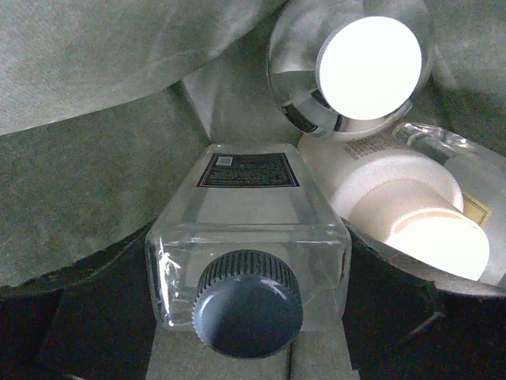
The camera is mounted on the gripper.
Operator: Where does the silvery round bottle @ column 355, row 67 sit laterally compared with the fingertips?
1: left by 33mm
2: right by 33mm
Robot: 2
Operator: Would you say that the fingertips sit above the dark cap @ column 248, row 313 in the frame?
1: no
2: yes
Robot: 2
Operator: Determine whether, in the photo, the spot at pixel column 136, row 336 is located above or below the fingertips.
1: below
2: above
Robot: 1
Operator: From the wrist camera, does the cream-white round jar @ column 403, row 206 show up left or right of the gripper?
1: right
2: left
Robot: 1
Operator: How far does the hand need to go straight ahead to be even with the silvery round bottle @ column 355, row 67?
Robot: 6mm
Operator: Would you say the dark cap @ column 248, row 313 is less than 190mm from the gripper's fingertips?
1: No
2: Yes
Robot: 2
